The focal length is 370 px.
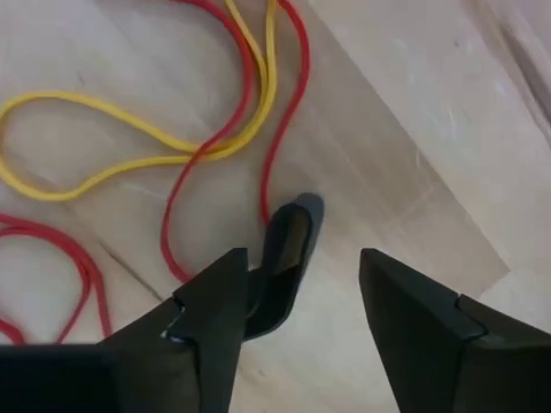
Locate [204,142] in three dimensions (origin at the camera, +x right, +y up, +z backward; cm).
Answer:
(-2.1, 1.9, -11.0)

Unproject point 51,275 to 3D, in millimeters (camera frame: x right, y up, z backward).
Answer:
(-71, -22, -118)

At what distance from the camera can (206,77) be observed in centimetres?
10.5

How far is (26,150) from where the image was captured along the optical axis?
0.351 ft

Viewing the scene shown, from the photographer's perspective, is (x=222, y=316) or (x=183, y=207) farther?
(x=183, y=207)

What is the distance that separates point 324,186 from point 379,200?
19 mm

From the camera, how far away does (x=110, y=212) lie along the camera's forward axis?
0.114 m

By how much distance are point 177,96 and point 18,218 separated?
6.1 cm

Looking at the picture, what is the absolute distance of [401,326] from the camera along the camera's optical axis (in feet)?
0.268

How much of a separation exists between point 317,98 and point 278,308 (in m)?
0.063

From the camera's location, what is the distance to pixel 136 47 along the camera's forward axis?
10.1 centimetres

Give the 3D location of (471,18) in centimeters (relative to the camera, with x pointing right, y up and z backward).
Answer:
(5.6, 5.4, -10.5)

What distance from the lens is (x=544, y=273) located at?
0.431ft

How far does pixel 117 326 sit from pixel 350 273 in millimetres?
80

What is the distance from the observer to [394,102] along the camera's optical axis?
111 millimetres

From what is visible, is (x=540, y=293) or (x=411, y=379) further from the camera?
(x=540, y=293)

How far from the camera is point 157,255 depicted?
119 mm

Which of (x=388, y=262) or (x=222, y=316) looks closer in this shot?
(x=222, y=316)

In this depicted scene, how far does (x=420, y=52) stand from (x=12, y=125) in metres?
0.118

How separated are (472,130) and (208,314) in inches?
3.84

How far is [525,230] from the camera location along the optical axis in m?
0.126

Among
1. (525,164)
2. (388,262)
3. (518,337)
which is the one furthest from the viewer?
(525,164)

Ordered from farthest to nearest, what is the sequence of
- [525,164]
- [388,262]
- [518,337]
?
[525,164] → [388,262] → [518,337]
